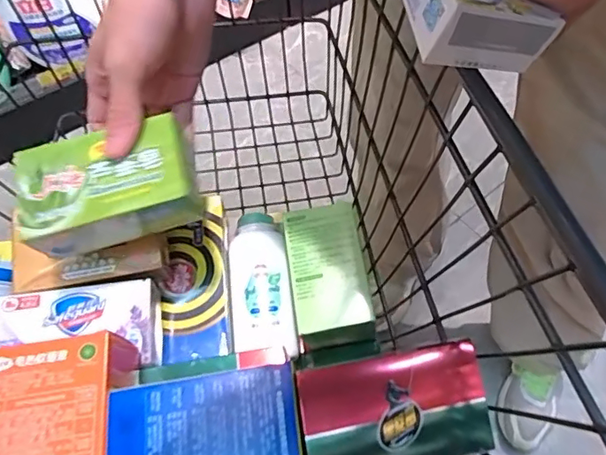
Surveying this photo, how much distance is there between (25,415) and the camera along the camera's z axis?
30.1 cm

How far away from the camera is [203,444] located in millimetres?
288

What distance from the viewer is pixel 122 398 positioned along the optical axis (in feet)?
0.998

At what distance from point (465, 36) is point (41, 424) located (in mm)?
295

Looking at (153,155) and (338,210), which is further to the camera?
(338,210)

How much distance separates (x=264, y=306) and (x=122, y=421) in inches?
5.86

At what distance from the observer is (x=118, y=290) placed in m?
0.386

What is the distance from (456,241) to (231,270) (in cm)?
81.4

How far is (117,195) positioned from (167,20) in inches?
4.37

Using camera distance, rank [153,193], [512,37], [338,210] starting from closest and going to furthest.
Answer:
1. [512,37]
2. [153,193]
3. [338,210]

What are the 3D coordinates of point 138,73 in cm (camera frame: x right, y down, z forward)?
(-9.7, -9.5, 32.6)

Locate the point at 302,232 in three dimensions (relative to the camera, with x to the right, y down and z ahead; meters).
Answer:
(0.002, 0.003, 0.417)

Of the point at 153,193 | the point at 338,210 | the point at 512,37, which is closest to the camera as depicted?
the point at 512,37

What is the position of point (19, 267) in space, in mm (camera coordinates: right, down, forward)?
(-194, 27, 394)

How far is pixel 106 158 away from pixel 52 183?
0.114ft

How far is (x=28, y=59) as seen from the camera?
3.942 ft

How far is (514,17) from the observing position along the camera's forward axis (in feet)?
0.728

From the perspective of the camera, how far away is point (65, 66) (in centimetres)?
121.2

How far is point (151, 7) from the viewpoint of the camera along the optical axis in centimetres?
31.7

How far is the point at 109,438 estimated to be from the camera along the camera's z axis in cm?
29.4

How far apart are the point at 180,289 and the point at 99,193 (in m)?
0.115

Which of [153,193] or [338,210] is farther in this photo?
[338,210]
